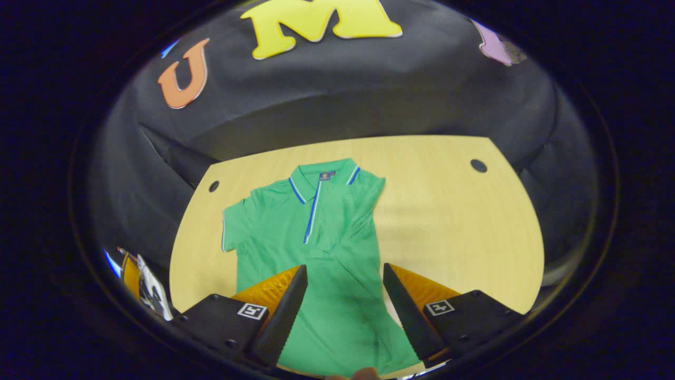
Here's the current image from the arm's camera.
1. Pixel (389, 311) is how far from the camera (millimetres)? Return JSON.
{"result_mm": 199}
2. Estimate the camera's range to the wooden table located at (448, 221). I need it in millimetres. Return JSON.
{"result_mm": 274}
3. Which one is closer to the lens, pixel (331, 161) or the green polo shirt located at (316, 232), in this image? Return JSON.
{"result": "green polo shirt located at (316, 232)"}
4. What's the z-distance of pixel (336, 227) from the camera (millimetres)? Return JSON.
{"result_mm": 306}
